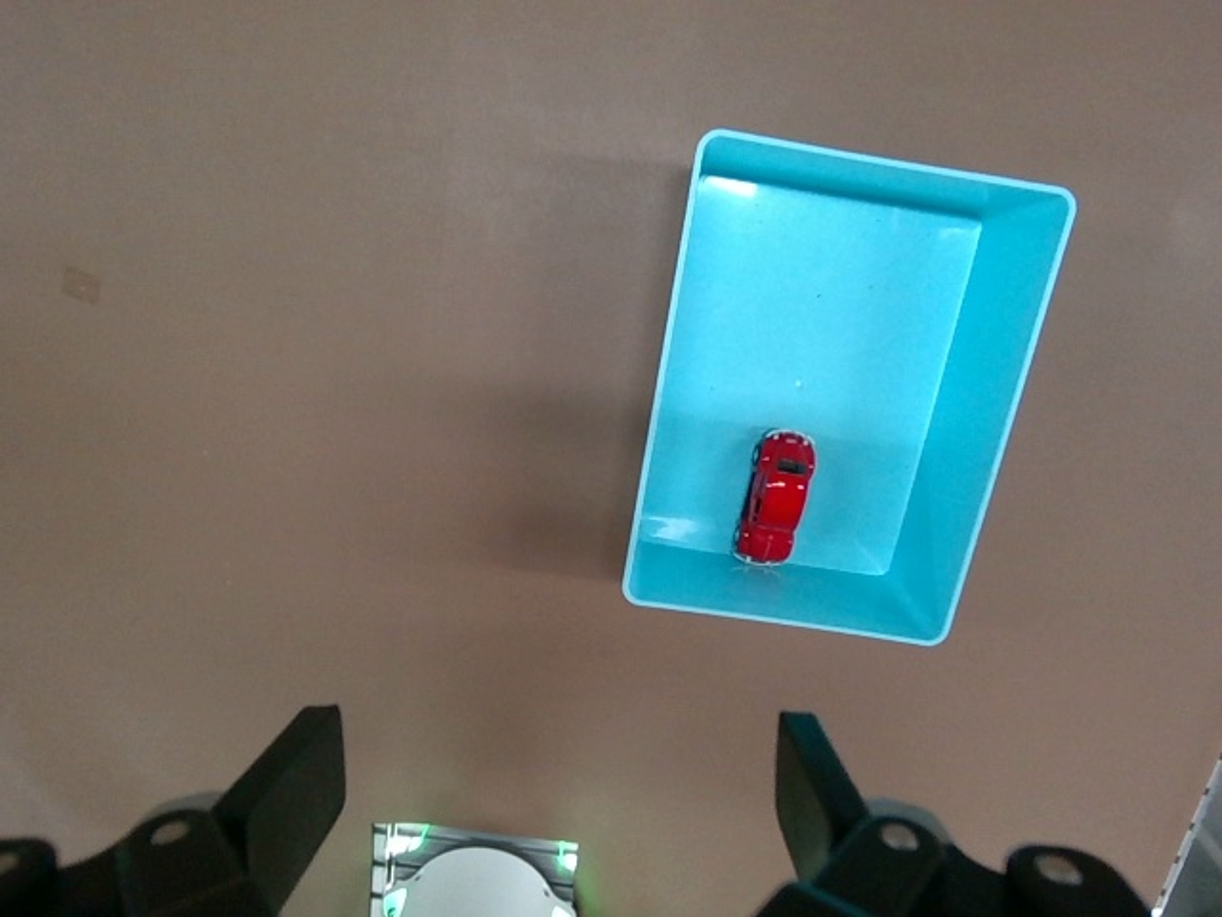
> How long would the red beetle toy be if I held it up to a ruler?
10.8 centimetres
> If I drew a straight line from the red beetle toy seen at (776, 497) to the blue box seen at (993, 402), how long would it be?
16.7 centimetres
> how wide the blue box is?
25.6 centimetres
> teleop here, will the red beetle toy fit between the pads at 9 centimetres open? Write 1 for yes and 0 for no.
1
